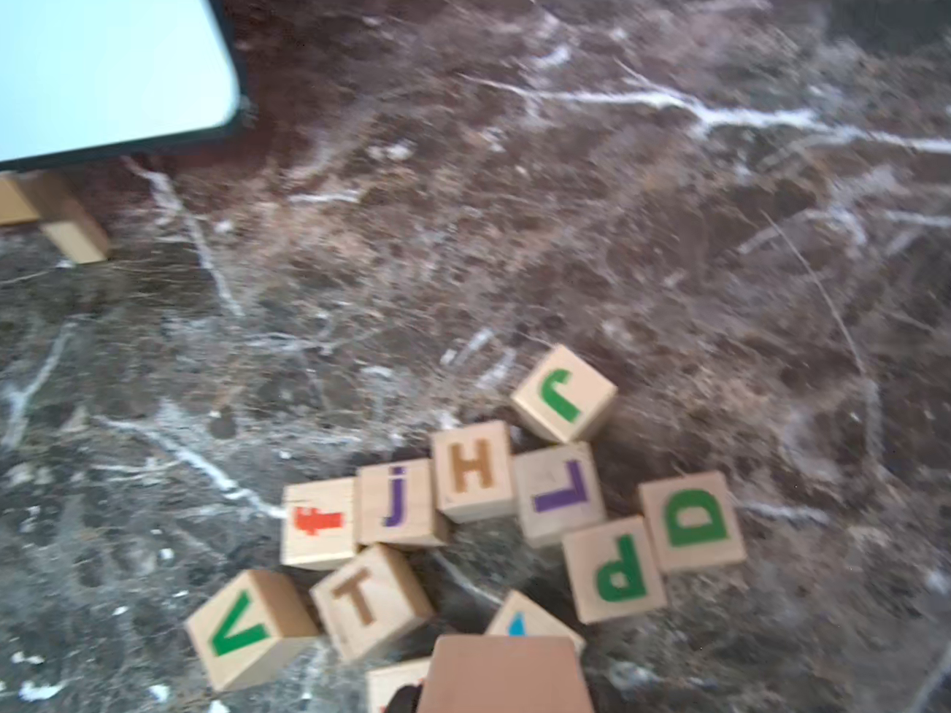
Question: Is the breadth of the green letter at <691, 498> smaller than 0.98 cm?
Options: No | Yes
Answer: No

